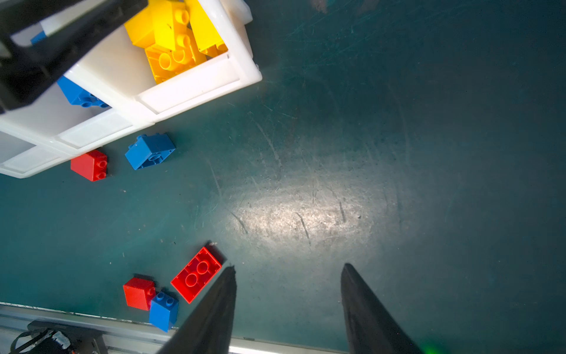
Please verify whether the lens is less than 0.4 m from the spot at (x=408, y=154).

Yes

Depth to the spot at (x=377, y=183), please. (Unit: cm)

Approximately 17.9 cm.

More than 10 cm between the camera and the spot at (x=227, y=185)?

Yes

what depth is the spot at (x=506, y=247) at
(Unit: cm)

About 16.2 cm from the camera.

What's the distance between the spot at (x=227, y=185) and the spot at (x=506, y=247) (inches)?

I get 10.0 in.

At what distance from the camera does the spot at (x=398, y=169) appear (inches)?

Its depth is about 6.8 in.

